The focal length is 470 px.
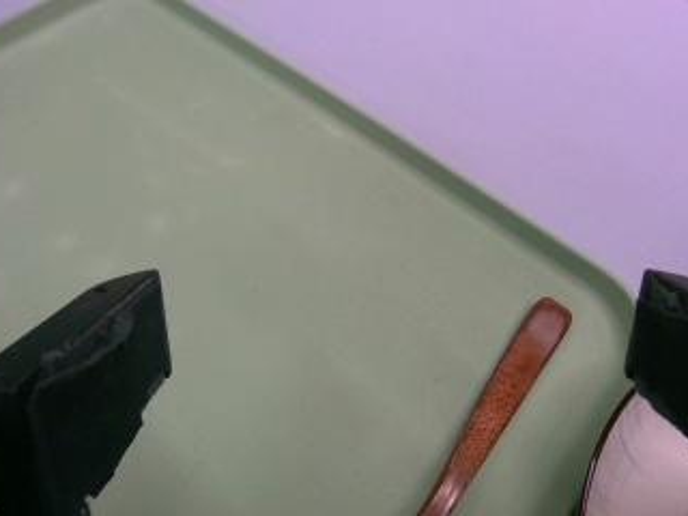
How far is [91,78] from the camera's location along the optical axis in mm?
270

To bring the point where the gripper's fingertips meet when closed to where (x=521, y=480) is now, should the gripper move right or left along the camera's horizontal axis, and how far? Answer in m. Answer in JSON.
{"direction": "right", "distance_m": 0.053}

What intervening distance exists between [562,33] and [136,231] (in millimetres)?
280

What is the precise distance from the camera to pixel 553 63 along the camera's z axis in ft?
0.92

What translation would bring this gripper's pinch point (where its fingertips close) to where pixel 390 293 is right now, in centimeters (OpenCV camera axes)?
(0.9, 0.9, 9.2)

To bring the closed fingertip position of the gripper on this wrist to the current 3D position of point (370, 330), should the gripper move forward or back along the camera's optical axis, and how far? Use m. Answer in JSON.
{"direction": "forward", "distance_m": 0.084}

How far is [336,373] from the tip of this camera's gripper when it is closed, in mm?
87

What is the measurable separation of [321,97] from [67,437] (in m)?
0.22

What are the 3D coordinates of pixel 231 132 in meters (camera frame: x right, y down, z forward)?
(-0.060, -0.067, 0.249)

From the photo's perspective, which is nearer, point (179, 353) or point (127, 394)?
point (127, 394)

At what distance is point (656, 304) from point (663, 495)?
0.12 metres

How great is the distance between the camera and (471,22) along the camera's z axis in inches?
11.77

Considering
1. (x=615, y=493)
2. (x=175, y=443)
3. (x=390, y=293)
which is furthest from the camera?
(x=390, y=293)

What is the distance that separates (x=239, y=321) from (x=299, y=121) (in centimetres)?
11.6

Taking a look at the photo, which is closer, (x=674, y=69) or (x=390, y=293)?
(x=390, y=293)

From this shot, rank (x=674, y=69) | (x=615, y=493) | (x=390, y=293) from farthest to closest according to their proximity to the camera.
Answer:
(x=674, y=69)
(x=390, y=293)
(x=615, y=493)

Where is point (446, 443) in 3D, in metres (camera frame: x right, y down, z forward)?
(0.038, 0.070, 0.174)

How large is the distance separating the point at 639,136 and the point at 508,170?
0.08m

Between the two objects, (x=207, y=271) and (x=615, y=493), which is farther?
(x=207, y=271)

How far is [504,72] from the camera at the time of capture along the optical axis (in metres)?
0.28

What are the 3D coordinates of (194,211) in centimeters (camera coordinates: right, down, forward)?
(-7.1, -2.2, 22.5)

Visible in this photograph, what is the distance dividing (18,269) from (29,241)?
14 millimetres

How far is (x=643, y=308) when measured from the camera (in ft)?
0.27

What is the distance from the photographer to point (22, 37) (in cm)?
28.6

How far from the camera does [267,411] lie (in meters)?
0.18

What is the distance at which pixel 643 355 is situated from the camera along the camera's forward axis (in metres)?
0.08

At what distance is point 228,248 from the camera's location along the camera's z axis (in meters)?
0.21
